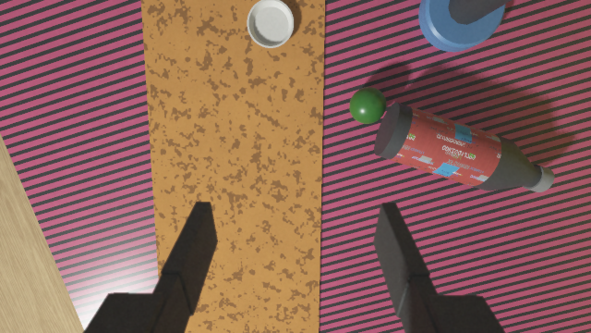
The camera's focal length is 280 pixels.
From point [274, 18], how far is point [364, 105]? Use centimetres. 15.2 cm
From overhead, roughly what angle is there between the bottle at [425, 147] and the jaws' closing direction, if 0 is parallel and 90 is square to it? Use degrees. 17 deg
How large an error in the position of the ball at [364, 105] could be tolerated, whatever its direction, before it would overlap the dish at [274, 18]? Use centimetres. 10.2 cm
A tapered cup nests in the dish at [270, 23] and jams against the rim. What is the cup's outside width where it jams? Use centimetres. 5.2 cm
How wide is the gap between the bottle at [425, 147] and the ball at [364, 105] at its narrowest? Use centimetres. 0.6 cm
